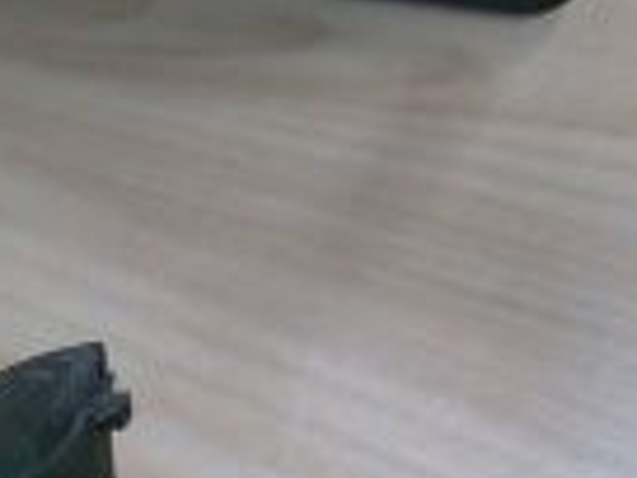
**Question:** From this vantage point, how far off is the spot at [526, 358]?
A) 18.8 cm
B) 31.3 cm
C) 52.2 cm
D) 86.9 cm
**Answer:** A

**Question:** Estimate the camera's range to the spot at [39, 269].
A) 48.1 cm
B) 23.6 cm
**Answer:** B

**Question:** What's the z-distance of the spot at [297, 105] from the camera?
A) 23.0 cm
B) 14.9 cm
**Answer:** A

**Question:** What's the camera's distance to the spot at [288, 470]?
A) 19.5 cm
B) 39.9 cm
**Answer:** A

